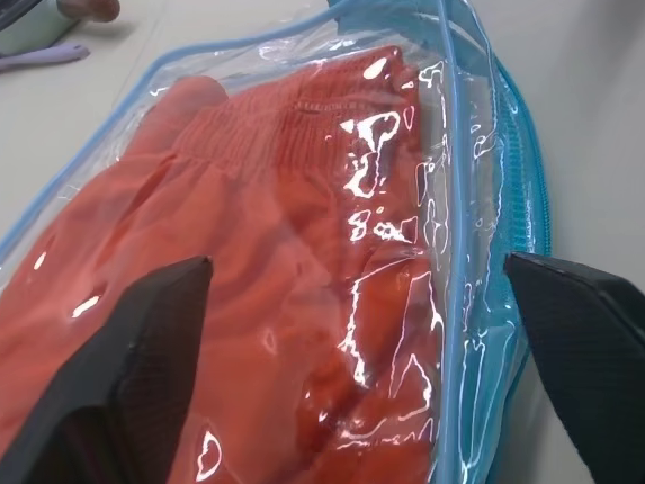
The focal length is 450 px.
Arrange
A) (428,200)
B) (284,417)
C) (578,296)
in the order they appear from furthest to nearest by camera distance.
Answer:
(428,200)
(284,417)
(578,296)

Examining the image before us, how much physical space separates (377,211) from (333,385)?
0.058 meters

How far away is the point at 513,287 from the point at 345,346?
4.2cm

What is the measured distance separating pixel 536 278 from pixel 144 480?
0.077 metres

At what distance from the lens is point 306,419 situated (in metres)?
0.104

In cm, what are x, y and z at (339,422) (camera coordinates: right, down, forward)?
(0.4, 4.2, 10.2)

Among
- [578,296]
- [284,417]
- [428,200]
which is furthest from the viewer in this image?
[428,200]

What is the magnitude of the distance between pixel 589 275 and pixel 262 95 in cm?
16.3

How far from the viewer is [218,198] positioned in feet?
0.519

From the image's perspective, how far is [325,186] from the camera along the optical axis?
0.494 feet

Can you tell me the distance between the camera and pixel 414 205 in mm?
142

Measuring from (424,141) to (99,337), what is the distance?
5.14 inches

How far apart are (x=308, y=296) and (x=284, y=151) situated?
67 mm

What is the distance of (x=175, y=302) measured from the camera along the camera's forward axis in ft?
0.255

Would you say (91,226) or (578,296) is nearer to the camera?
(578,296)

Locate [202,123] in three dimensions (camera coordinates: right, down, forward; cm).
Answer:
(-5.3, -5.2, 19.3)

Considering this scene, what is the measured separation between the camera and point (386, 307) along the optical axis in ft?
0.379

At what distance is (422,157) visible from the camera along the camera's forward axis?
0.515 ft

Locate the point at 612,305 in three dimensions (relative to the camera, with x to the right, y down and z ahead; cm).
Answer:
(4.5, 1.0, 6.9)

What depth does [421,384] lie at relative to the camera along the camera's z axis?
0.347 ft

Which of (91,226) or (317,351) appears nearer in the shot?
(317,351)

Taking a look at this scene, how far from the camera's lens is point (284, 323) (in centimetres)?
12.1
